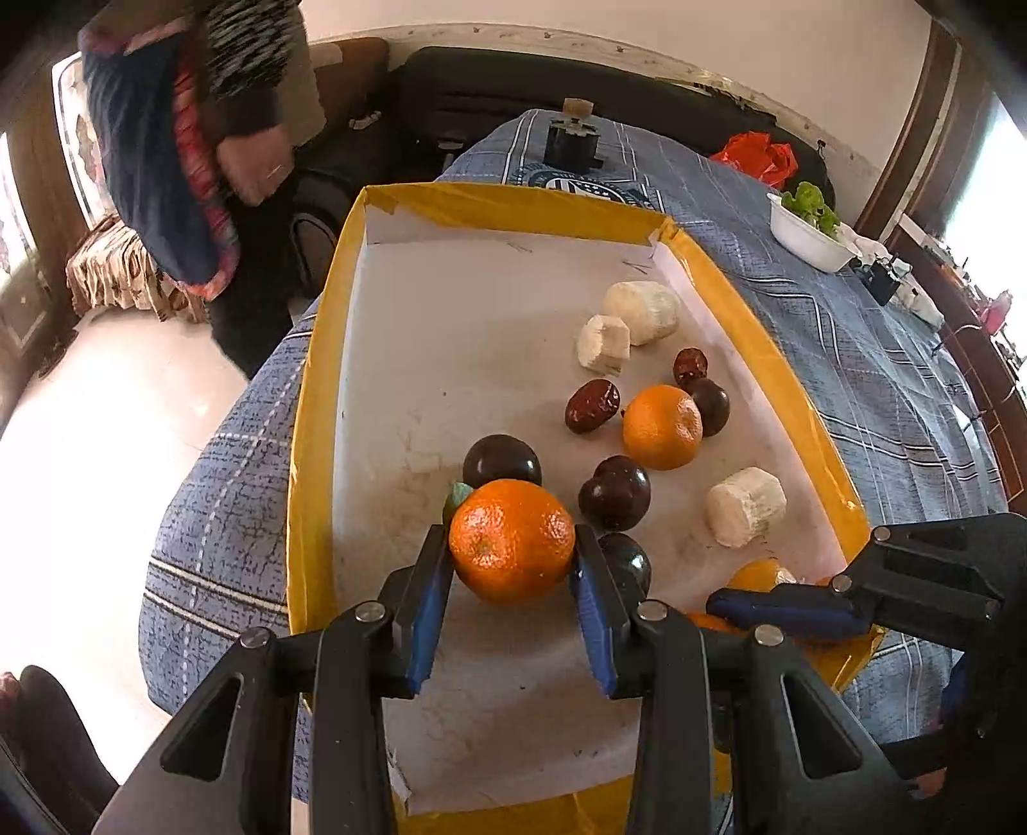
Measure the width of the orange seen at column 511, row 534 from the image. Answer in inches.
1.4 inches

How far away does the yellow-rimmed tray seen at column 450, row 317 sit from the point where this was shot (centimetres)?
Maybe 20.4 centimetres.

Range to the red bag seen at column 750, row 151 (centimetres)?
I'd estimate 80.4 centimetres.

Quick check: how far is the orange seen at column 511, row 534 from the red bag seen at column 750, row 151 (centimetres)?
My estimate is 133.6 centimetres.

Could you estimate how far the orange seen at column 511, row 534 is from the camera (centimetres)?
The orange seen at column 511, row 534 sits about 10.0 centimetres away.

